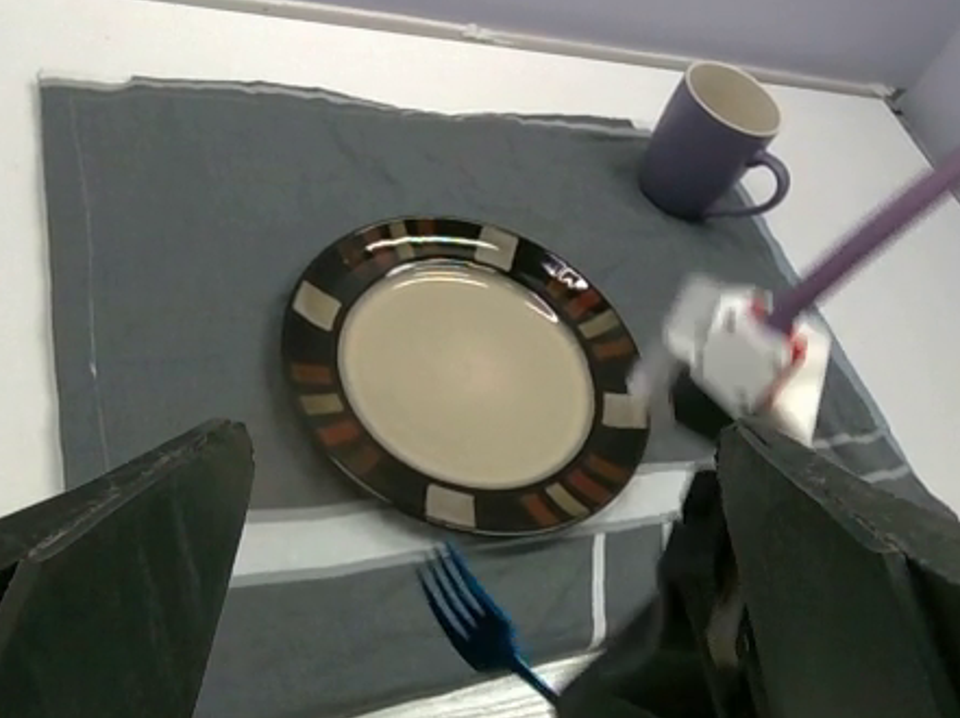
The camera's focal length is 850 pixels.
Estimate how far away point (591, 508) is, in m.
0.47
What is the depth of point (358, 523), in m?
0.43
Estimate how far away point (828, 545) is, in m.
0.10
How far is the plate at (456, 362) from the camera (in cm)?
48.8
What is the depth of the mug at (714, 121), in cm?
65.2
